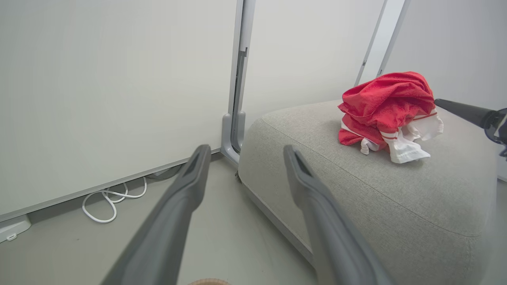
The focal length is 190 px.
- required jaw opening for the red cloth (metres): 0.112
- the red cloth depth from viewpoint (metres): 0.380
